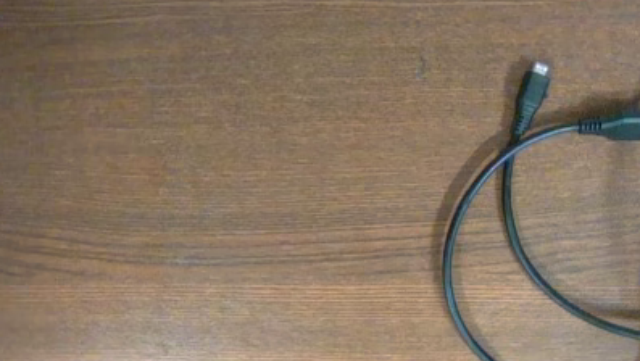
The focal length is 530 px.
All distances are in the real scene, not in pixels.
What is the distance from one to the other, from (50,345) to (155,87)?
0.624ft

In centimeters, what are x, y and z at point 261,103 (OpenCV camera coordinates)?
(-3.7, -5.0, 35.2)

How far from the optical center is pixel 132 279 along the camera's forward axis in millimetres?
359

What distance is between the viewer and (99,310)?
1.189 feet

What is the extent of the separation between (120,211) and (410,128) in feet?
0.662

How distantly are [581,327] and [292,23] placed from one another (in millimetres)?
269

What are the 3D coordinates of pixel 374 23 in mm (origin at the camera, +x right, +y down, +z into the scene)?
(36, -101, 343)

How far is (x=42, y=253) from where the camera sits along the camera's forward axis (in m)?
0.371

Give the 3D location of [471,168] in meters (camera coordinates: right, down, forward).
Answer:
(0.097, -0.008, 0.327)

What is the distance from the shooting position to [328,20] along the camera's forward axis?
348 mm

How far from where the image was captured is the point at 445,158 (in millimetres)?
330

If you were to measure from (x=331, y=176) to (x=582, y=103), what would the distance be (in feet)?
0.542

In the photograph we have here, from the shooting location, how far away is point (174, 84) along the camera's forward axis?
36.3 centimetres

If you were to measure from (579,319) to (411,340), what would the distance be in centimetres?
10.6

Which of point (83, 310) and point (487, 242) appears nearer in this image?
point (487, 242)

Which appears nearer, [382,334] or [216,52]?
[382,334]

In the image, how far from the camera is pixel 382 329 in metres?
0.330

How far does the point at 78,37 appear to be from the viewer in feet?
1.234

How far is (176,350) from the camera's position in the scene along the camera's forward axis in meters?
0.352

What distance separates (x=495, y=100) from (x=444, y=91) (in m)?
0.033

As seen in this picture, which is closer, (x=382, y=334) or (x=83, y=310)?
(x=382, y=334)
